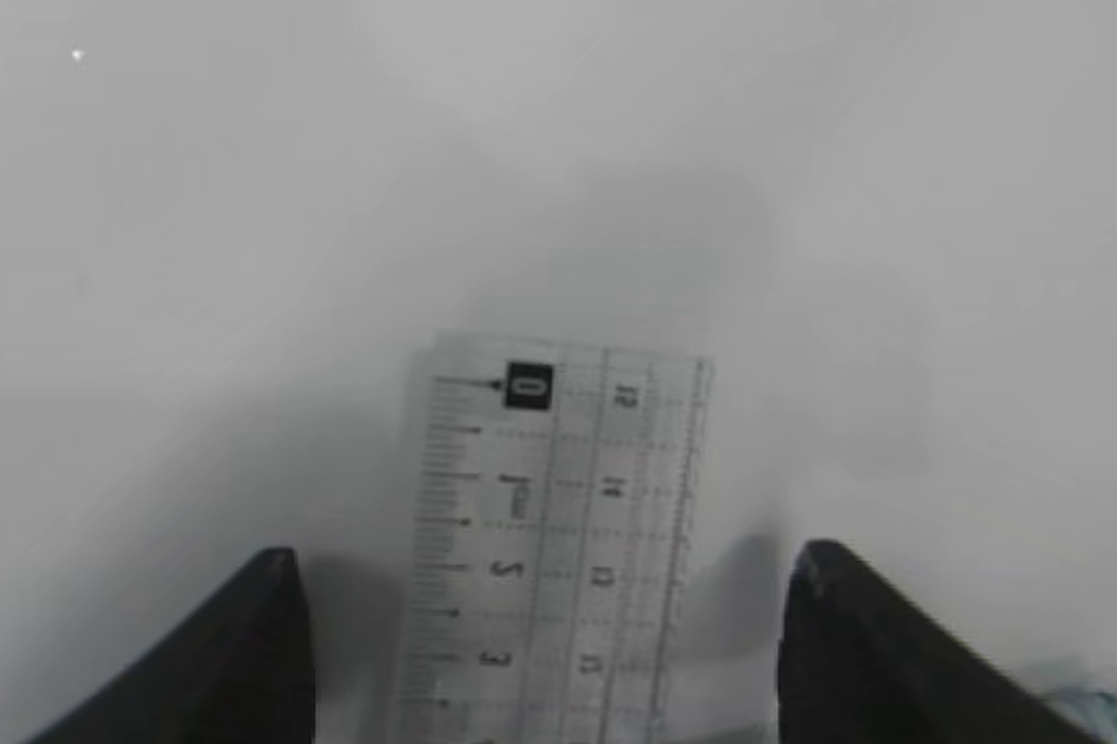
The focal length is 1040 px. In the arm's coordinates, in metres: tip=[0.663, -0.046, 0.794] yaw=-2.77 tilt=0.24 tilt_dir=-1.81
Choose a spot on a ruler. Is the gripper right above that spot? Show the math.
Ruler: at (559, 591)
Spot straight below the gripper: (539, 569)
Gap right in the image ≈ 0.002 m
Gap up in the image ≈ -0.002 m
Image right, in the arm's axes = (cos(yaw), sin(yaw)) = (cos(-2.77), sin(-2.77)) = (-0.932, -0.363)
Image up, in the arm's axes = (-sin(yaw), cos(yaw)) = (0.363, -0.932)
Move = gap right × image right + gap up × image up = 0.002 × (-0.932, -0.363) + (-0.002) × (0.363, -0.932) = (-0.003, 0.001) m
Target = tip + move = (0.663, -0.046) + (-0.003, 0.001) = (0.660, -0.045) m
Distance to move = √((-0.003)² + 0.001²) = 0.003 m
Lined up (within 0.02 m)? 0.003 < 0.02, so yes
